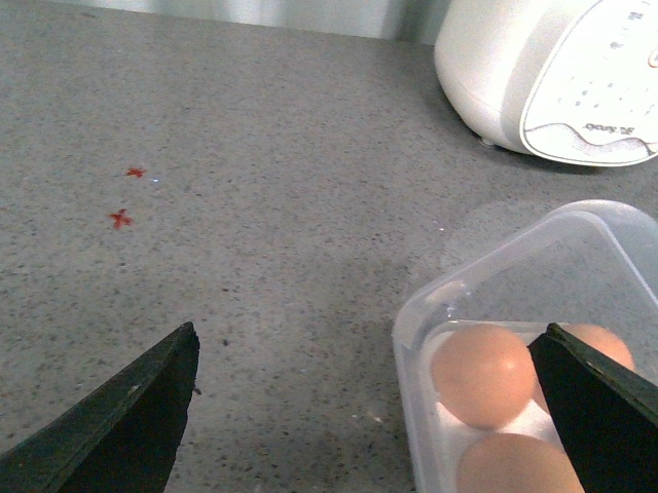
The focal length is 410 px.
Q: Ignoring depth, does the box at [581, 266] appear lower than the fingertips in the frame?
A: No.
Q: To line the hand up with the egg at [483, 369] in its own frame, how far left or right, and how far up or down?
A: 52 mm to the right and 50 mm down.
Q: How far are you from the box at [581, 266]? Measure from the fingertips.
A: Roughly 263 mm.
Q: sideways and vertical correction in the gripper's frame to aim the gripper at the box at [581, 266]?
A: 176 mm to the right and 88 mm down.
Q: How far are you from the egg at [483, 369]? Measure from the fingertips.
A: Roughly 81 mm.
